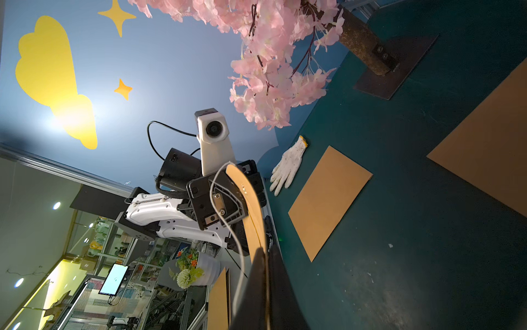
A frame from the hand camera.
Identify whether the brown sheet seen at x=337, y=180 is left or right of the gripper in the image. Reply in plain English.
The lateral correction needed for the brown sheet seen at x=337, y=180 is to the right.
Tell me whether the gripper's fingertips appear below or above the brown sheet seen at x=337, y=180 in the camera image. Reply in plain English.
The gripper's fingertips appear below the brown sheet seen at x=337, y=180 in the camera image.
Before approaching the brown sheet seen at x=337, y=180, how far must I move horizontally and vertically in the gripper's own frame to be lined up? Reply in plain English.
The in-plane displacement from the gripper axis to the brown sheet seen at x=337, y=180 amounts to 0.183 metres right and 0.176 metres down.
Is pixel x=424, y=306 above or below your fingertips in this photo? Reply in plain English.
In the photo, pixel x=424, y=306 is below the fingertips.
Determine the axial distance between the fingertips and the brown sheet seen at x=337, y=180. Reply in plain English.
The remaining forward travel before the fingers are even with the brown sheet seen at x=337, y=180 is 0.330 metres.
